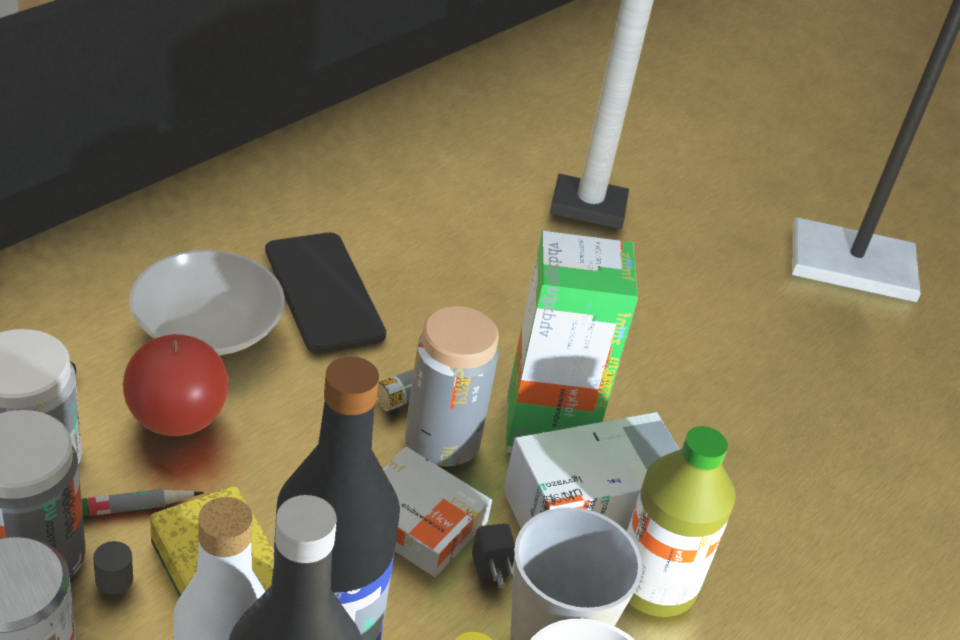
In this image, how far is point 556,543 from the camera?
0.984 metres

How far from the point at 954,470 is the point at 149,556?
2.274 ft

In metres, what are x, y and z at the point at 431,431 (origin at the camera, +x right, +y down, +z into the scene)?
(-0.039, 0.090, 1.096)

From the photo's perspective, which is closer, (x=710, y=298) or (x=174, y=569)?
(x=174, y=569)

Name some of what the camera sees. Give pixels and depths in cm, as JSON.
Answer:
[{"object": "marker", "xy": [133, 501], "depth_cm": 104.2}, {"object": "plug", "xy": [494, 552], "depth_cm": 102.6}]

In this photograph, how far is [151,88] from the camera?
1413 mm

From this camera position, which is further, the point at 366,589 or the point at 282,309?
the point at 282,309

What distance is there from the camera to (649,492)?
98.4 centimetres

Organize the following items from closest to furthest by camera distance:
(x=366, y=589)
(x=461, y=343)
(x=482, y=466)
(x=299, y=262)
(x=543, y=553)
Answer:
(x=366, y=589)
(x=543, y=553)
(x=461, y=343)
(x=482, y=466)
(x=299, y=262)

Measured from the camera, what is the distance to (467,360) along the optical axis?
1.044 metres

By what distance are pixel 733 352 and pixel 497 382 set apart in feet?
0.773

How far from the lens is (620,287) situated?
1035mm

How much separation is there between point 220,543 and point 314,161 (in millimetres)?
716

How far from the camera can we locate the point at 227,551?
30.13 inches

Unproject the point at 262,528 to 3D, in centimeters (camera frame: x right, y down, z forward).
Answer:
(-16.8, 16.1, 105.5)

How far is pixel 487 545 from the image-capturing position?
1.026m

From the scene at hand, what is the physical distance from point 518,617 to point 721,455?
7.15 inches

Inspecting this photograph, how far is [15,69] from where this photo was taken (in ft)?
4.170
